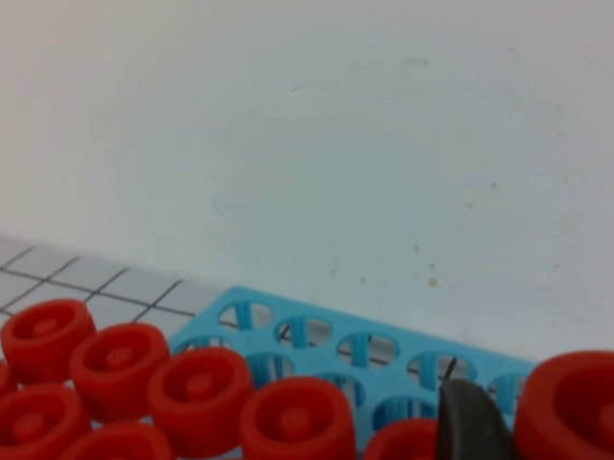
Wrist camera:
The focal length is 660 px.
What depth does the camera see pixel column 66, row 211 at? 50.3 cm
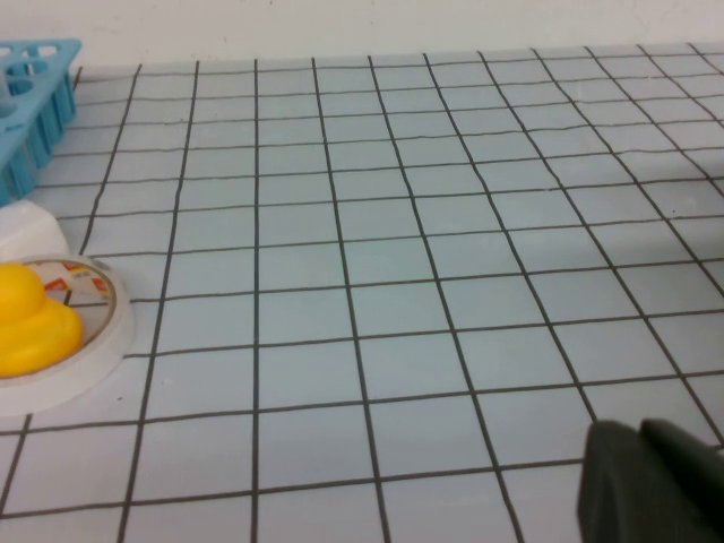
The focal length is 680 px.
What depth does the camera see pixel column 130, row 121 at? 46.6 cm
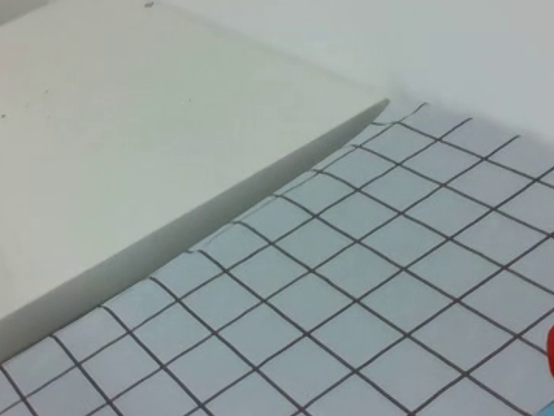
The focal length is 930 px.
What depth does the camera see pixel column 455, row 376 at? 53.7 cm
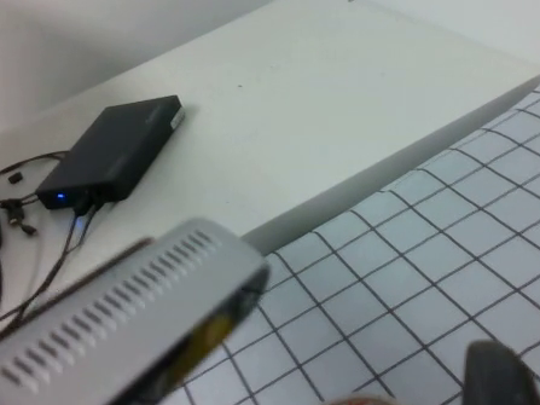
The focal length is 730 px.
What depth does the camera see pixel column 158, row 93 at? 109.1 cm
